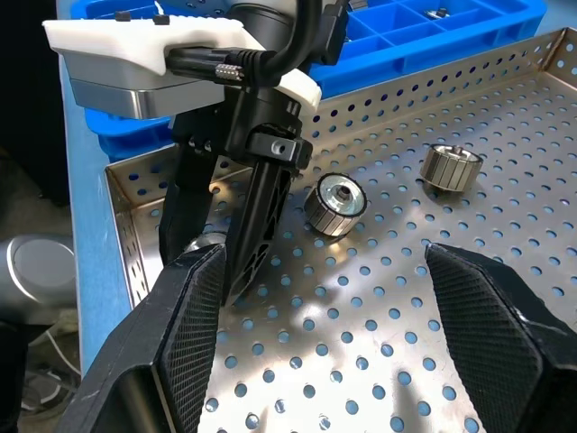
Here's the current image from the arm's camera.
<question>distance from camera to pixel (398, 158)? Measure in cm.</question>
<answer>Depth: 26.6 cm.</answer>
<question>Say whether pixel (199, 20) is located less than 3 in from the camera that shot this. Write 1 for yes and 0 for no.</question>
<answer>0</answer>
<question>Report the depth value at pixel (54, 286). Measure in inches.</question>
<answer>13.0 in or so.</answer>
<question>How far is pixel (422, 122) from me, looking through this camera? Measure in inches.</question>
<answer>It's 11.4 in away.</answer>
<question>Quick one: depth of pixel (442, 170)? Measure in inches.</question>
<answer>Maybe 8.8 in.</answer>
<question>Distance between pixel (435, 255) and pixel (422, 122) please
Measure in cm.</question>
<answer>Around 22.5 cm, point to point.</answer>
